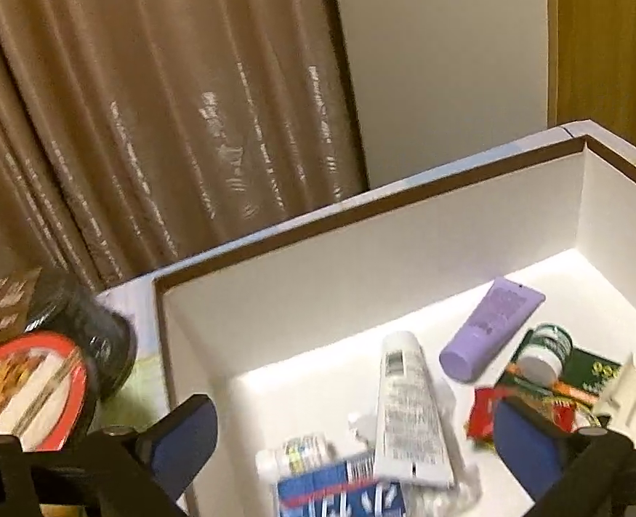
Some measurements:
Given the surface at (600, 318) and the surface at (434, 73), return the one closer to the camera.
the surface at (600, 318)
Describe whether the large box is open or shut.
The large box is open.
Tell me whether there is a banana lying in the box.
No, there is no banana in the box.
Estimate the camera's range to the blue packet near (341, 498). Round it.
28 centimetres
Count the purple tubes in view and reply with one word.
One
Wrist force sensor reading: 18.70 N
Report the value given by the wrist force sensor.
18.70 N
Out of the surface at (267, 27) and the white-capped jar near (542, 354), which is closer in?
the white-capped jar near (542, 354)
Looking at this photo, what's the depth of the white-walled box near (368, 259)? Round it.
38 centimetres
